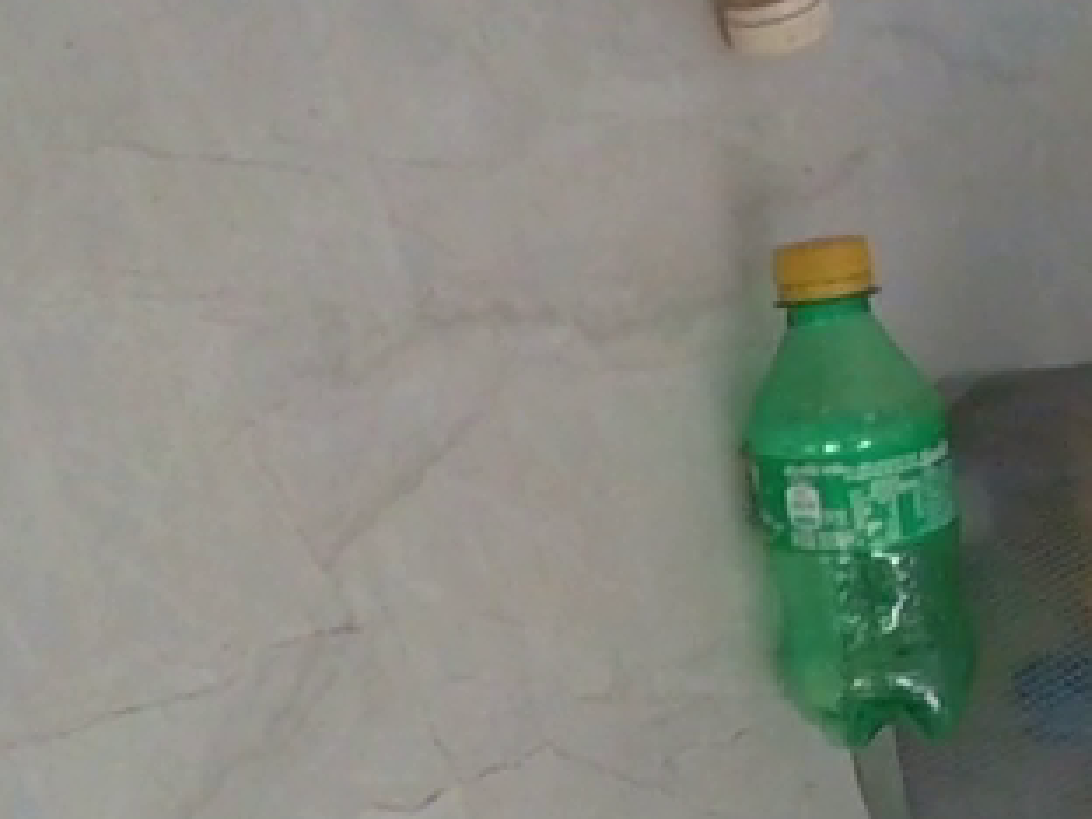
**Question:** If the camera swivels sideways, in which direction, left or right, is the green bottle at pixel (859, 502) lost before it is ever centred? Answer in JSON.
**Answer:** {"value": "left"}

**Question:** Moving the green bottle at pixel (859, 502) away from the photo's centre by pulling: which side is the puller on, left or right? Answer in JSON.
**Answer:** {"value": "right"}

